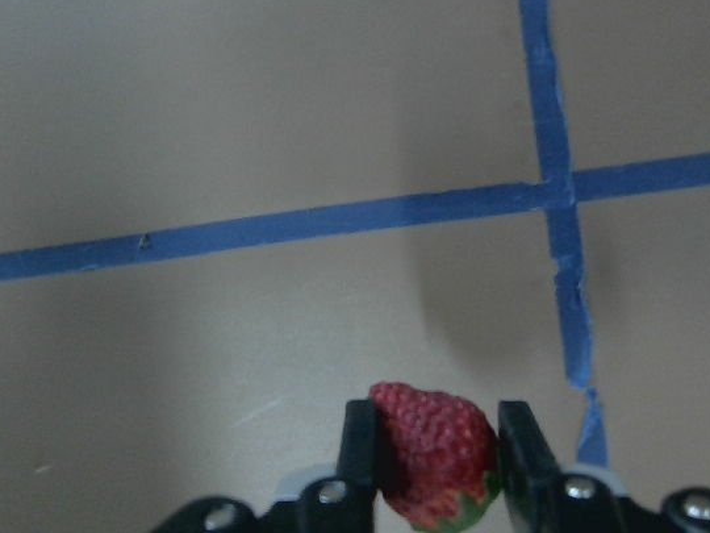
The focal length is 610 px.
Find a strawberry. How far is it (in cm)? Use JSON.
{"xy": [435, 454], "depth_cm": 14.3}
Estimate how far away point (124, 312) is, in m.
0.208
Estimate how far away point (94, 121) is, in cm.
20.7
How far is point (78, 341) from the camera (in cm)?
21.1
